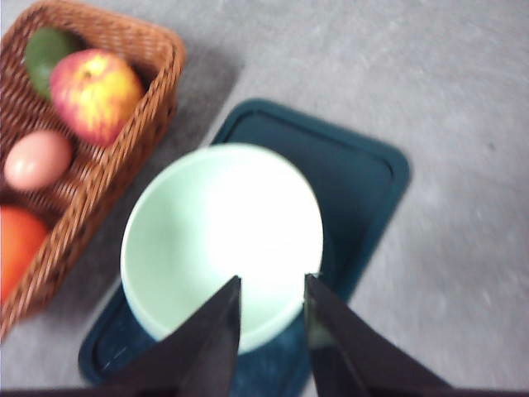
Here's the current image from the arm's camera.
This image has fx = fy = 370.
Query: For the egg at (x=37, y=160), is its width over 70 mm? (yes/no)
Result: no
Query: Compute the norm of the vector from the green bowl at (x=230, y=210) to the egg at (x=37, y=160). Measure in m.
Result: approximately 0.170 m
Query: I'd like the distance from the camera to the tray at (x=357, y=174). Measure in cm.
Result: approximately 28.9 cm
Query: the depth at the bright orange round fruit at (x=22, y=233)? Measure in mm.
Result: approximately 281 mm
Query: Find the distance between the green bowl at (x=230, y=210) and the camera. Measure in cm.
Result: approximately 28.3 cm
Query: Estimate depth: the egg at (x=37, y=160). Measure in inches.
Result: approximately 12.3 in
